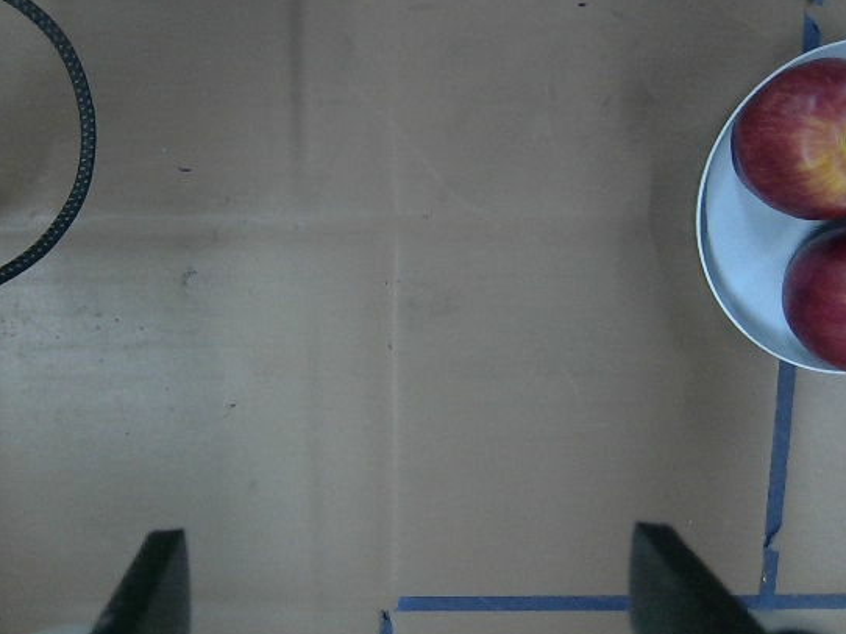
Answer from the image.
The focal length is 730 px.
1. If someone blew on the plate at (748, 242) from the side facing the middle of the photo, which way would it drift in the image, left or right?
Right.
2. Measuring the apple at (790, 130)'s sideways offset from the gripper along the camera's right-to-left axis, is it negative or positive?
Negative.
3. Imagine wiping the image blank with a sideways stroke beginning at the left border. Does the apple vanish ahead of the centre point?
No.
